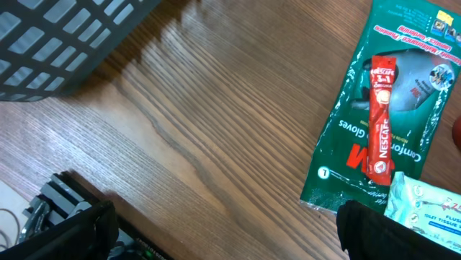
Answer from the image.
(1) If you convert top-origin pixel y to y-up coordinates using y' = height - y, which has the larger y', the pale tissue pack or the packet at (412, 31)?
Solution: The packet
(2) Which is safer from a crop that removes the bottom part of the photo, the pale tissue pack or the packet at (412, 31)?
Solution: The packet
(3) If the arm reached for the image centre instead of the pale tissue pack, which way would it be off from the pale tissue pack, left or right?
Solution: Left
